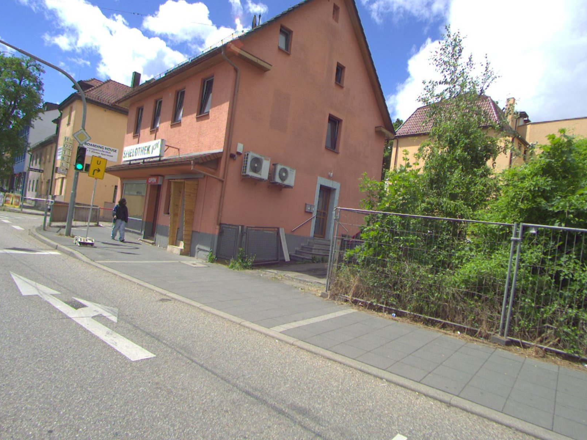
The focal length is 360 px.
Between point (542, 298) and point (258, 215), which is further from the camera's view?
point (258, 215)

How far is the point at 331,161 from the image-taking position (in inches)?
593

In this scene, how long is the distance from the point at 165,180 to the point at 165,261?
16.5ft

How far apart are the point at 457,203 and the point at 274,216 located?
264 inches

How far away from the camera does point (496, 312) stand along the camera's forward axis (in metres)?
6.01

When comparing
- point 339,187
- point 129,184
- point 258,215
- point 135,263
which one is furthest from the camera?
point 129,184

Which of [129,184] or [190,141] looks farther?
[129,184]

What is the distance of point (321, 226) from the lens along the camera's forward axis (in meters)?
15.3

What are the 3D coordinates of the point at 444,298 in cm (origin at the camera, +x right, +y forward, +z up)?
(274, 644, -136)

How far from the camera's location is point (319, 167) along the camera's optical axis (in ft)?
48.0

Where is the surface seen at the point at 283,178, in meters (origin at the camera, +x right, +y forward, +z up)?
(-0.36, 12.67, 1.39)

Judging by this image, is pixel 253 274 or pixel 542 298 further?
pixel 253 274

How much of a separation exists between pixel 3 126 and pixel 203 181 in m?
29.4

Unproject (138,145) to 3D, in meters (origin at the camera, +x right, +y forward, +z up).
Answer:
(-6.27, 14.95, 2.89)

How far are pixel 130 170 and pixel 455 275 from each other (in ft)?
44.2

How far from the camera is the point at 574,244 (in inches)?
236

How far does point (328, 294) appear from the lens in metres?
7.80

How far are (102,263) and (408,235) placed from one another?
7.32m

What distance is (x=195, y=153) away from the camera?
1302 centimetres

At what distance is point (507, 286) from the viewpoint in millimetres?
5814

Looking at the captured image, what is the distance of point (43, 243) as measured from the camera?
37.4 ft

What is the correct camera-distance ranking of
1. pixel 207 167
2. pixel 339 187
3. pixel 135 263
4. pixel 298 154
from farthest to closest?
pixel 339 187 > pixel 298 154 > pixel 207 167 > pixel 135 263

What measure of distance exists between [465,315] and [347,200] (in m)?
9.80
